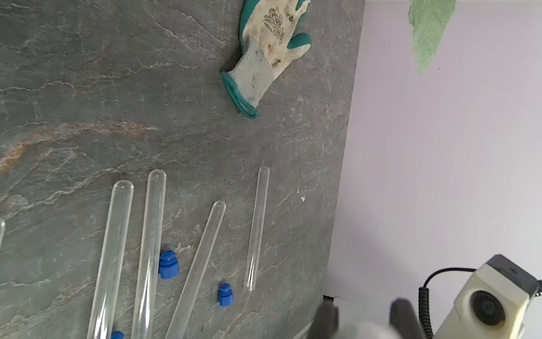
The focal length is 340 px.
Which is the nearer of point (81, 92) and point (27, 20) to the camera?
point (27, 20)

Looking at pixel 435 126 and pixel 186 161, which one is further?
pixel 435 126

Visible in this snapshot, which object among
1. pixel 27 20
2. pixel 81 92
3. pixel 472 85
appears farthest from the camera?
pixel 472 85

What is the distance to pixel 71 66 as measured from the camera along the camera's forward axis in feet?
0.838

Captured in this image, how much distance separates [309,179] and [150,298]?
1.079 feet

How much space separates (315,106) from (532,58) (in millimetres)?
489

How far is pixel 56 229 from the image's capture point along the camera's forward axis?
27.0cm

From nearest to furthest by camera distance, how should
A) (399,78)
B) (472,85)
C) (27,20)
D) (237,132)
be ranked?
(27,20) < (237,132) < (472,85) < (399,78)

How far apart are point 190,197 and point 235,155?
0.246 feet

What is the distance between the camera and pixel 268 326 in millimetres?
554

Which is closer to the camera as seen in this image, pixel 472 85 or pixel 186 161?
pixel 186 161

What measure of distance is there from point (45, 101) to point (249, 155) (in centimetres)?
22.4

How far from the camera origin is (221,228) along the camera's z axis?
16.49 inches

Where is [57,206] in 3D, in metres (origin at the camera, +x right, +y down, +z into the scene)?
(-0.134, 0.020, 0.267)

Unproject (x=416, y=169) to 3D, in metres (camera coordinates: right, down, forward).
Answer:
(0.328, 0.001, 0.706)

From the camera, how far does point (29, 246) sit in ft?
0.849

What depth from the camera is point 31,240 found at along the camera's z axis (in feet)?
0.852

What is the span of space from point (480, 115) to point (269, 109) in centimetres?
48.8

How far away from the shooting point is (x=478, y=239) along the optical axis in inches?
25.38

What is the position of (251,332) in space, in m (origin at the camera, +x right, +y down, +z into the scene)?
(-0.018, 0.208, 0.512)

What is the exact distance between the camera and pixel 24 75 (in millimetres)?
236

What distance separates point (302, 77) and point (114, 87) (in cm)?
30.4

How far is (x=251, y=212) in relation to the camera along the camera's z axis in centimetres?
46.3
